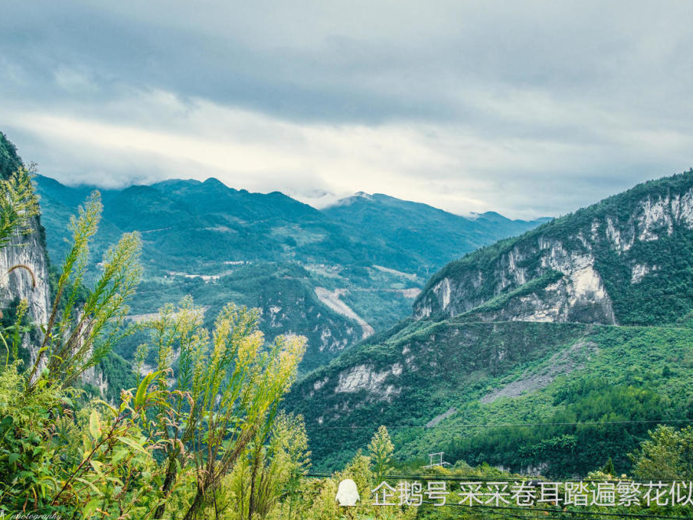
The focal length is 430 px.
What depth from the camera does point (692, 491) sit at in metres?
17.3

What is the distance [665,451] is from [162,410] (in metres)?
32.1

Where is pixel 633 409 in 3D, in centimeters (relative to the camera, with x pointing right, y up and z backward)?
(3051, -1589, -4589)

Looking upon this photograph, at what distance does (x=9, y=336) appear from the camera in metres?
3.13

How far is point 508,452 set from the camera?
5029cm

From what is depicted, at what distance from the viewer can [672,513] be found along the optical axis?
59.3ft

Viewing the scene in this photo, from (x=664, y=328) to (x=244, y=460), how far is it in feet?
267

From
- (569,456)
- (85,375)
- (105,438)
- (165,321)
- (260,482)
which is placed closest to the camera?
(105,438)

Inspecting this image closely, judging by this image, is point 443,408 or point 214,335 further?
point 443,408

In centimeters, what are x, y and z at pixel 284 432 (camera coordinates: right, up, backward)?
(-127, -353, -883)

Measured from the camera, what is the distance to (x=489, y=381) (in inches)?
3119

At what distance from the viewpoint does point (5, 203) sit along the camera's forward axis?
9.78 ft

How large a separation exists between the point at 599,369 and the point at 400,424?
34766mm

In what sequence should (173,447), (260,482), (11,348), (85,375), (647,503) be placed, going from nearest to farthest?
(11,348)
(173,447)
(260,482)
(647,503)
(85,375)

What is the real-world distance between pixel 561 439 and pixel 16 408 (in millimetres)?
55376

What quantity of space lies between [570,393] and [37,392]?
65.7 m

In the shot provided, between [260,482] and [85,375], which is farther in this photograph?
[85,375]

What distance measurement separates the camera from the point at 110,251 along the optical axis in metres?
3.96

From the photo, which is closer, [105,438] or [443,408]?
[105,438]

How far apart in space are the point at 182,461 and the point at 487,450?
55706 mm

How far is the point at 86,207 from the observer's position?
12.2 ft

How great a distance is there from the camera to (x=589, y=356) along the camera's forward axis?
227 ft

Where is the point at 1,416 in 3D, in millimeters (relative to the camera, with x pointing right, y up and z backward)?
(-1887, -856, -2356)
